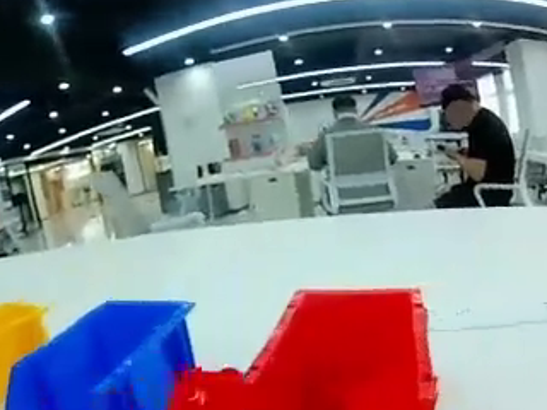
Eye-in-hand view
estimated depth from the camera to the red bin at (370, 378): 1 foot.
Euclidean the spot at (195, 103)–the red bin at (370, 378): 17 feet.
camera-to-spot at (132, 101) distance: 16 feet.
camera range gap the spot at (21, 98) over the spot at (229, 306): 10 feet.
